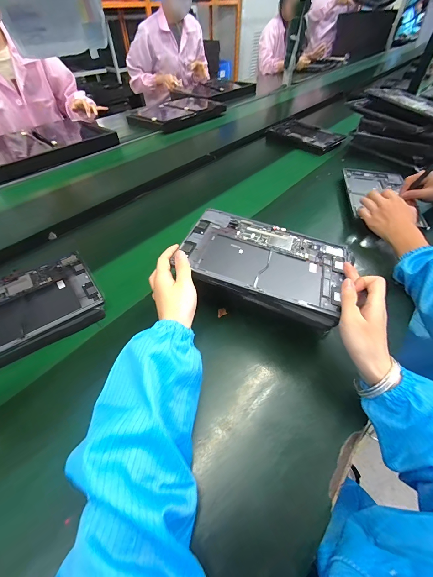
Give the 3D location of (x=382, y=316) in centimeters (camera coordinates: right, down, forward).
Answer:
(20.3, 3.4, 31.2)

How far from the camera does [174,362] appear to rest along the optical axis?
0.877 feet

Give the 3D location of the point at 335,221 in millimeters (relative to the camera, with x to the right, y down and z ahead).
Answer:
(319, -179, 677)

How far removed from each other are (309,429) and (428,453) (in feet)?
0.405

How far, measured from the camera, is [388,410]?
30.0cm

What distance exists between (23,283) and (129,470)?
408mm

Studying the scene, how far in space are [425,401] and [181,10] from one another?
6.815 feet

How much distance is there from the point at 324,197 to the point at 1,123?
1293mm

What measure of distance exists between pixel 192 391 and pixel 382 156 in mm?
978

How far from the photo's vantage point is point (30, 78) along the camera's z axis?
101.3 centimetres

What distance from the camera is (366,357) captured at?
29.8 cm

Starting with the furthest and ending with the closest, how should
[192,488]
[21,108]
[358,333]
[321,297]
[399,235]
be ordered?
[21,108], [399,235], [321,297], [358,333], [192,488]

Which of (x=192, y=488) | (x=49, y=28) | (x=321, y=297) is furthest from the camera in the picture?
(x=49, y=28)

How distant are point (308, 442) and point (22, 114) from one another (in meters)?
1.484

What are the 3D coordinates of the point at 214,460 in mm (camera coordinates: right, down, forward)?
(-3, 212, 313)

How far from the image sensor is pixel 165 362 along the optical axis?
0.263 metres

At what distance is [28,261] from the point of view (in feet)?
1.718

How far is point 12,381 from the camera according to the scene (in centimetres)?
34.5

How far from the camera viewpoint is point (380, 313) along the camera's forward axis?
0.311 metres

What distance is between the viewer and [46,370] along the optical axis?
0.362 metres

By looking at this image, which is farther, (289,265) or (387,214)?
(387,214)

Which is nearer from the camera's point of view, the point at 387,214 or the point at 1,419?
the point at 1,419

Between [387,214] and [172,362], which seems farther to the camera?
[387,214]
